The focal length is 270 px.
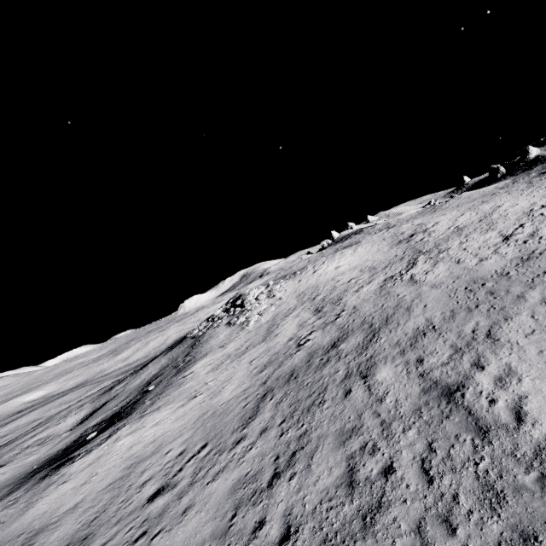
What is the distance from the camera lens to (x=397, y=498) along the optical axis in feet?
23.5

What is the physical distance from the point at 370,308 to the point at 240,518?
1411 cm

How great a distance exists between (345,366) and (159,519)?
9855mm

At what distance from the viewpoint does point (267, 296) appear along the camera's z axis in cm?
3325

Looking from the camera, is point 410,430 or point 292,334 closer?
point 410,430

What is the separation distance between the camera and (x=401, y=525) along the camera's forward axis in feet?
21.4

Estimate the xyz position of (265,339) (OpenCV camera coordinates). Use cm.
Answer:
(-61, 556, 2295)

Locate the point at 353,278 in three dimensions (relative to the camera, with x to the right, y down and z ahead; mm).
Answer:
(7830, 539, 26516)

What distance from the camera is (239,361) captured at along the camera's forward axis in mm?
21328

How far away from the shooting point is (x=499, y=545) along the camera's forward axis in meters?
5.45

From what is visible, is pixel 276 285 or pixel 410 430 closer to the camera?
pixel 410 430

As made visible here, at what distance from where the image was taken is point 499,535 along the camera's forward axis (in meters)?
5.60

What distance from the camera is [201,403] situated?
17531 millimetres

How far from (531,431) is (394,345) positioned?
6.53m

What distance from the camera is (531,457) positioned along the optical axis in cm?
671

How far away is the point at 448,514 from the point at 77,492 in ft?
54.9

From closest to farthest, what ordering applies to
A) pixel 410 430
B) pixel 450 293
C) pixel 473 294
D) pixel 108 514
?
pixel 410 430, pixel 108 514, pixel 473 294, pixel 450 293

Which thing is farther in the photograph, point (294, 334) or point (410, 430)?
point (294, 334)

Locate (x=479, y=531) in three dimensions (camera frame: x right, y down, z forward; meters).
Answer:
(4.38, 5.49, 5.79)

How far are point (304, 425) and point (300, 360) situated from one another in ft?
18.3

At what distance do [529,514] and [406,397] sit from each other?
4.64 meters

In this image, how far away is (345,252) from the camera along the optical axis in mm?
35656

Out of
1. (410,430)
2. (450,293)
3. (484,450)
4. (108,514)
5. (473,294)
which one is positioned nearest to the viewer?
(484,450)
